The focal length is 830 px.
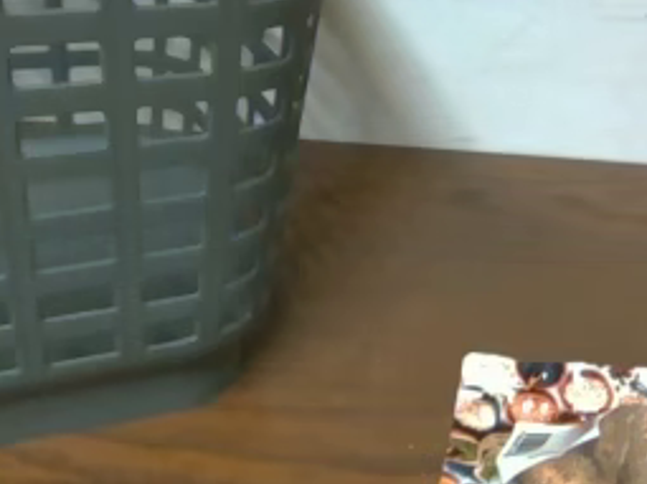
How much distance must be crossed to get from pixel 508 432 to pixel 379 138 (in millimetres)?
330

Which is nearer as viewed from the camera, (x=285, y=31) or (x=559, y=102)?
(x=285, y=31)

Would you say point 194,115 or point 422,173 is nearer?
point 194,115

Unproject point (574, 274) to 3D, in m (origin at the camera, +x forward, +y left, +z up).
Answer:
(0.477, -0.146, -0.019)

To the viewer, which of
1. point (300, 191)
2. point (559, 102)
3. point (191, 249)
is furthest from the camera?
point (559, 102)

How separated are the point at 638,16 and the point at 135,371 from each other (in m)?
0.435

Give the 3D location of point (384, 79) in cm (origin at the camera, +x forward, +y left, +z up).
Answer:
(60.5, -4.5, 11.9)

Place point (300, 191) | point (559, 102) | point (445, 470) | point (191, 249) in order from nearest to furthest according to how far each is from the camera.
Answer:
point (191, 249) → point (445, 470) → point (300, 191) → point (559, 102)

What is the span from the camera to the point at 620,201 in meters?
0.566

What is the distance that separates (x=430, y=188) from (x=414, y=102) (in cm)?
8.4

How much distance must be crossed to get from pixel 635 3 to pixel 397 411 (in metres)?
0.365

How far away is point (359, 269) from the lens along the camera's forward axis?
467 mm

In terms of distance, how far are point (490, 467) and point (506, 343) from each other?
0.098 meters

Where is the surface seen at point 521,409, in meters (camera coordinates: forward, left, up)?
(0.347, -0.084, -0.071)

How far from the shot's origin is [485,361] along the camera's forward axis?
1.220ft

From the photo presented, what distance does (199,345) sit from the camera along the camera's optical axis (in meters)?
0.329

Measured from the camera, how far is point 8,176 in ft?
0.838

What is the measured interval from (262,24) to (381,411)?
0.603 feet

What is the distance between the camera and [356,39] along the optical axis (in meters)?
0.590

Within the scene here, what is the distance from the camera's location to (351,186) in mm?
558

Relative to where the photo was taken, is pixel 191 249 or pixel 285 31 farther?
pixel 191 249

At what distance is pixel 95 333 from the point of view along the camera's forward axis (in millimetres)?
310

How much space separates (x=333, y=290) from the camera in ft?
1.465
